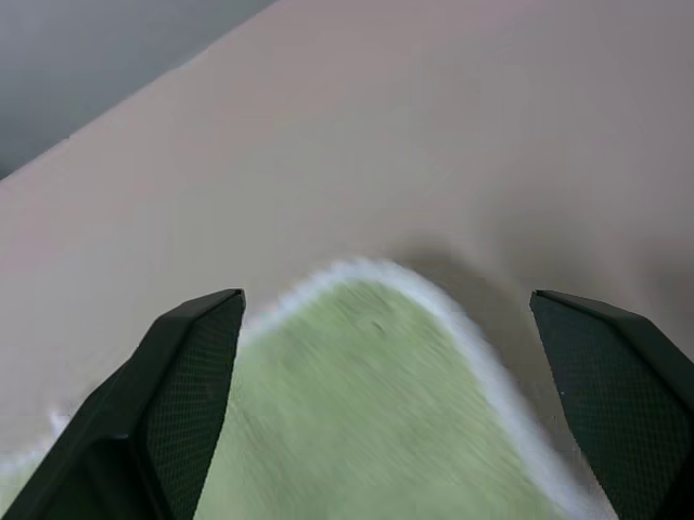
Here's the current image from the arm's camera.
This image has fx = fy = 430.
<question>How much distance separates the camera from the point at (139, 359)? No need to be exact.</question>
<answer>0.07 m</answer>
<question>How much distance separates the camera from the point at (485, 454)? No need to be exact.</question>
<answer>0.14 m</answer>
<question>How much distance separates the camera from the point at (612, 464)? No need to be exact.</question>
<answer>0.07 m</answer>
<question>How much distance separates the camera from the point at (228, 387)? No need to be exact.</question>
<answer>0.09 m</answer>
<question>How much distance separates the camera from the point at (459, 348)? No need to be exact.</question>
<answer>0.16 m</answer>
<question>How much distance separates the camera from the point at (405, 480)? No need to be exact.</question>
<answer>0.15 m</answer>
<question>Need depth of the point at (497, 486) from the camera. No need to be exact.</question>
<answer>0.14 m</answer>
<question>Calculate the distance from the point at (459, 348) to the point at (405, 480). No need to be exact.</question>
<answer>0.05 m</answer>
